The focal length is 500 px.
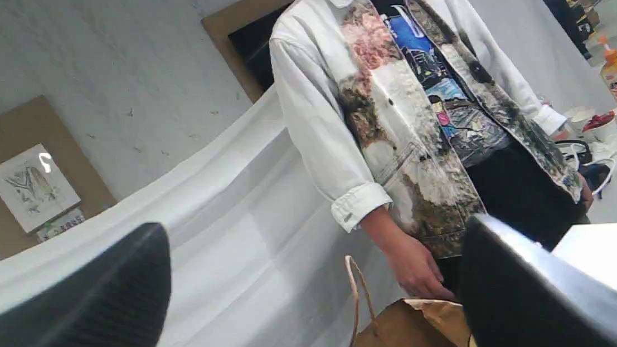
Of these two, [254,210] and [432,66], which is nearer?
[432,66]

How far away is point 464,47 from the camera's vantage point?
99.3 cm

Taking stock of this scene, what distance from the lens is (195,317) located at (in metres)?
1.18

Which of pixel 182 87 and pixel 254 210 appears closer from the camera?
pixel 254 210

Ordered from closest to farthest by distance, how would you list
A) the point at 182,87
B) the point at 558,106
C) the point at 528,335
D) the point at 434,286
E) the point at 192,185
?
the point at 528,335 → the point at 434,286 → the point at 192,185 → the point at 558,106 → the point at 182,87

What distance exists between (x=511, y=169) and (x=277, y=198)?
0.58 metres

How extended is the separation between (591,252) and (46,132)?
10.268 feet

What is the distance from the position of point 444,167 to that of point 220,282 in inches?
24.48

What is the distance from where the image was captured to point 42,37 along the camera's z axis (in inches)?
123.52

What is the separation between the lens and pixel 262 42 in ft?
11.62

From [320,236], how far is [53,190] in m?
2.44

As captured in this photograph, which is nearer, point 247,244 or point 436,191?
point 436,191

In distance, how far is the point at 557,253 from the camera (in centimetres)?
91.5

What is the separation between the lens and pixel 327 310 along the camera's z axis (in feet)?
4.33

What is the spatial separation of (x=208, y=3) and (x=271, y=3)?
456 mm

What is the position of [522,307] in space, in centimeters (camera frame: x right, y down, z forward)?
(3.7, 2.3, 9.0)

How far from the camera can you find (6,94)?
10.064 ft

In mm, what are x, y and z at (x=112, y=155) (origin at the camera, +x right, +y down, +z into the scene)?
(-1263, -120, 3231)

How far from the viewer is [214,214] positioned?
48.35 inches

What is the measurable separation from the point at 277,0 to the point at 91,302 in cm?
374.8

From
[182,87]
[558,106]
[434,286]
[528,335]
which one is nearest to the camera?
[528,335]

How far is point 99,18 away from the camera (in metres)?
3.24

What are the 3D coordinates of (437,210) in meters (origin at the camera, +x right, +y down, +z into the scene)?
(0.224, 0.064, 0.884)
